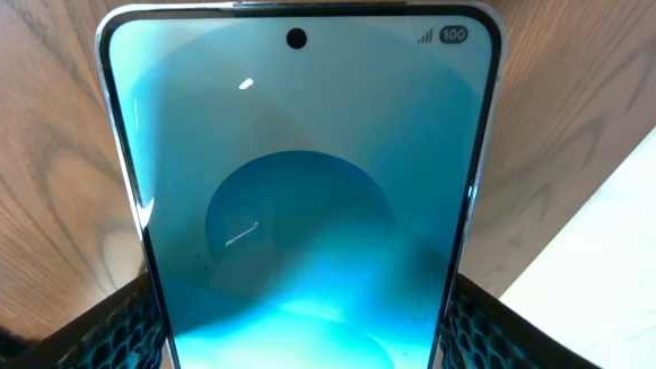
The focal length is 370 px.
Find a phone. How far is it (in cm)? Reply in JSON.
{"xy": [300, 111], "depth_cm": 6.9}
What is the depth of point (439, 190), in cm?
7.5
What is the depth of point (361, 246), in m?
0.08
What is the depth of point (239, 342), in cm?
9.7
